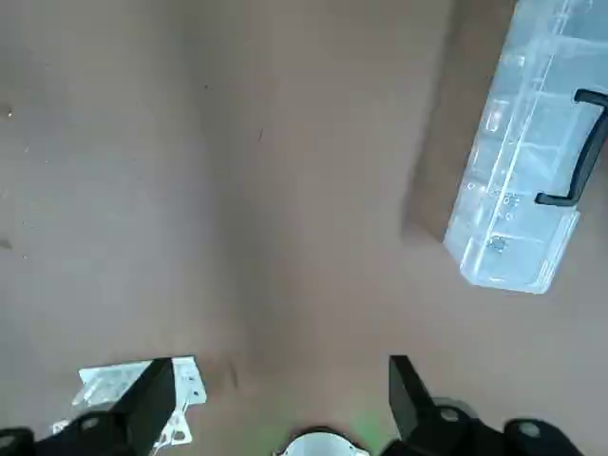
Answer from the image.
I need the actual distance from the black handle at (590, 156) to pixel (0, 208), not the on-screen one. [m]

0.822 metres

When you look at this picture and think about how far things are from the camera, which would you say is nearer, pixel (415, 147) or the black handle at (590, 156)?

the black handle at (590, 156)

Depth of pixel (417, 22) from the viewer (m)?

0.472 metres

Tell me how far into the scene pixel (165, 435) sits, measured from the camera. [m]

0.709 metres

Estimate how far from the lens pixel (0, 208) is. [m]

0.577 metres

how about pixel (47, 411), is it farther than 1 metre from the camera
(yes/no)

no

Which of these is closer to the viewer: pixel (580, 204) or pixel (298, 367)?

pixel (580, 204)

